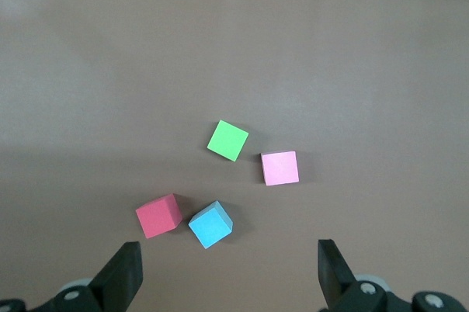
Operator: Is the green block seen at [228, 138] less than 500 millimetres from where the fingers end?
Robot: Yep.
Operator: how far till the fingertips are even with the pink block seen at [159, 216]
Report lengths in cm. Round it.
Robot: 39
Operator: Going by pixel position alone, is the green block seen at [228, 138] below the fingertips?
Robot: Nope.
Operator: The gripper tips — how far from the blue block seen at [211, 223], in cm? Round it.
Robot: 42
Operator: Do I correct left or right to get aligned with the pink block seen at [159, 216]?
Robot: left
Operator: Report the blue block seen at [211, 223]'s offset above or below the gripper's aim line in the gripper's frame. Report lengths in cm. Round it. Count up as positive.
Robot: -15
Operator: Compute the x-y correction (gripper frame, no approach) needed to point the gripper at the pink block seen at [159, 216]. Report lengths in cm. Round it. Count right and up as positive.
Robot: (-16, -14)
